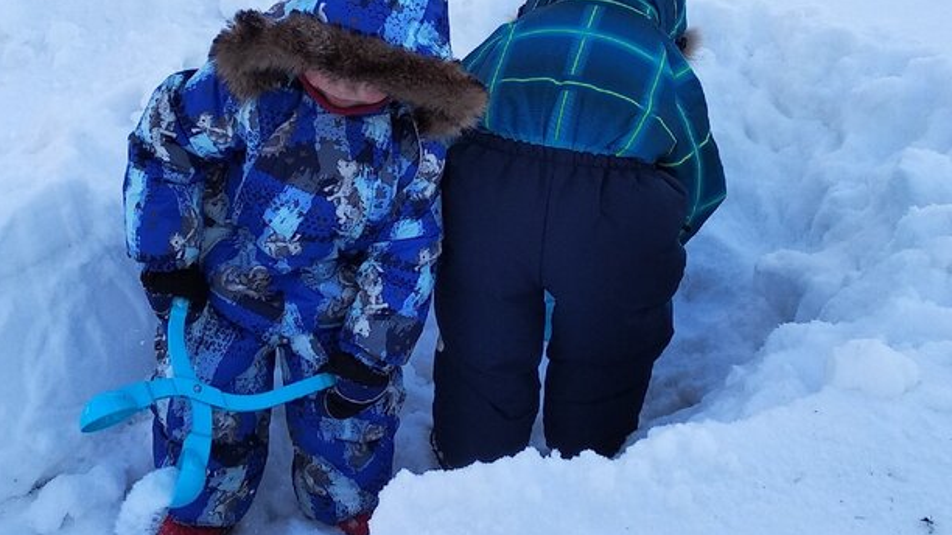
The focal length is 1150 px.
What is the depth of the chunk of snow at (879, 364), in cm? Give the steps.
Edges: (830, 359), (919, 376)
Physical span ~ 13.6 cm
Span in pixels = sqrt((919 - 830)**2 + (376 - 359)**2) = 91 px
Distance from the camera = focal length * physical span / span in pixels = 1150 * 13.6 / 91 = 171.9 cm
